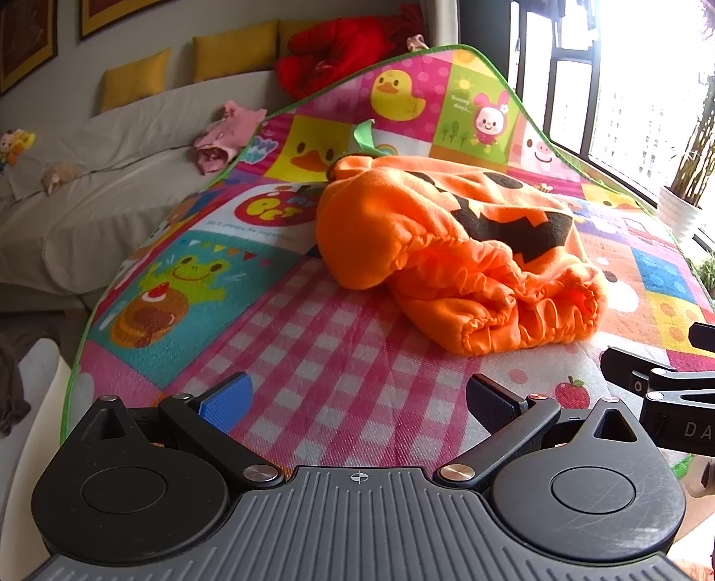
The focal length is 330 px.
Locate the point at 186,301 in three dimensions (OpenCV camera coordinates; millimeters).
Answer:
(-157, 7, 278)

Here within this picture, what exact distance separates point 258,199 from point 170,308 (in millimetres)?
246

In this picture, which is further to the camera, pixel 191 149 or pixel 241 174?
pixel 191 149

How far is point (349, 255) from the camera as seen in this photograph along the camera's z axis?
0.751 ft

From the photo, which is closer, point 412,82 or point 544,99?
point 412,82

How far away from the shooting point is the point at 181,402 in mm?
89

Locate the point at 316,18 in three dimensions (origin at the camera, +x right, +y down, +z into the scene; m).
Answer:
(-0.185, -1.208, 1.088)

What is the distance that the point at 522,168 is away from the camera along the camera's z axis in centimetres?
69.0

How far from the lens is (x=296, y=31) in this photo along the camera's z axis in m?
1.08

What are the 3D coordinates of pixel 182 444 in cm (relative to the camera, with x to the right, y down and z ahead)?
(-4.9, 4.2, 7.7)

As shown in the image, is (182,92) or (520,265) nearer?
(520,265)

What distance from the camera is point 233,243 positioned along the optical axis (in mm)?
360

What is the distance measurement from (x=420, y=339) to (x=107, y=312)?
12.92 inches

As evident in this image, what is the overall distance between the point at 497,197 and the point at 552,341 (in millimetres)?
193

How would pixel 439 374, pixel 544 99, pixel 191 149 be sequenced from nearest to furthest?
pixel 439 374
pixel 191 149
pixel 544 99

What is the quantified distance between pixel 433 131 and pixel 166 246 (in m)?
0.58

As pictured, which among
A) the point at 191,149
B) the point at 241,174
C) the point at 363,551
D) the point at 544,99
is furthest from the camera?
the point at 544,99

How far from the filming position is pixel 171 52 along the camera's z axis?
1.09 meters

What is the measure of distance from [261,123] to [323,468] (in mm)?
946

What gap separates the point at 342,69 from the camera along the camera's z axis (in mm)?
930

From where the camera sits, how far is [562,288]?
0.792ft

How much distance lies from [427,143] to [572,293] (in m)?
0.56

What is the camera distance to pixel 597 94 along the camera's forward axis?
1903 mm
